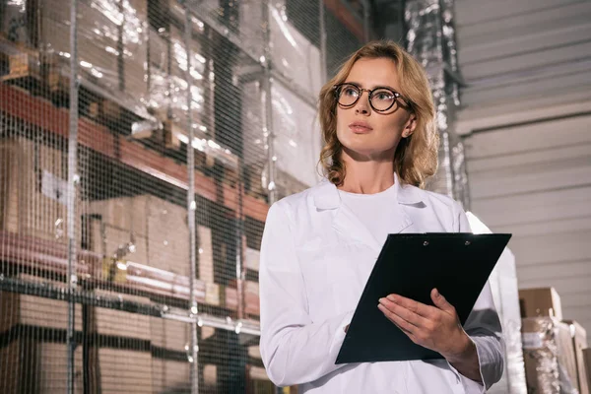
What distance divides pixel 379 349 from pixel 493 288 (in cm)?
208

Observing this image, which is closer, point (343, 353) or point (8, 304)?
point (343, 353)

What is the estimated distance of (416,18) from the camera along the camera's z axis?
24.4ft

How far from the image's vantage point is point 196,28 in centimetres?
493

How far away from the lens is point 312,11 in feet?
21.4

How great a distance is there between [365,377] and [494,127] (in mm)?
6318

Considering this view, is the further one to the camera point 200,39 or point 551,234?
point 551,234

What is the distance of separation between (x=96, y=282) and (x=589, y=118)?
5177mm

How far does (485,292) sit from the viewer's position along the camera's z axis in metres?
1.66

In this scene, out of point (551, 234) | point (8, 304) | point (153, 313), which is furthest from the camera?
point (551, 234)

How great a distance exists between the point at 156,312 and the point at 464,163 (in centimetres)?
438

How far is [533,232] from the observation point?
7.12m

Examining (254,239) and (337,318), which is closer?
(337,318)

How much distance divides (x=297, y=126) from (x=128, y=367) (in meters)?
2.65

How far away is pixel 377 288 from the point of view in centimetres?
131

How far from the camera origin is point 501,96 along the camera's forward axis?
24.6ft

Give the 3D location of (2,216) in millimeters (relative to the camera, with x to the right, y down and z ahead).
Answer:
(-1258, 82, 3189)

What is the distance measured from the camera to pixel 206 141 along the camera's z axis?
473cm

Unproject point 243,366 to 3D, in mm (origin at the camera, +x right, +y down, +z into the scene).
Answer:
(-332, 1092, 4773)

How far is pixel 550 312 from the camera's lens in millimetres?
3994

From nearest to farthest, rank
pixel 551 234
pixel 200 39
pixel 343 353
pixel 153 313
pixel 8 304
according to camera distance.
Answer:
1. pixel 343 353
2. pixel 8 304
3. pixel 153 313
4. pixel 200 39
5. pixel 551 234

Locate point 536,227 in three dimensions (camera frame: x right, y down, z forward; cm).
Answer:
(231, 29, 714)

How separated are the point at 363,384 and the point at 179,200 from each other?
325 centimetres
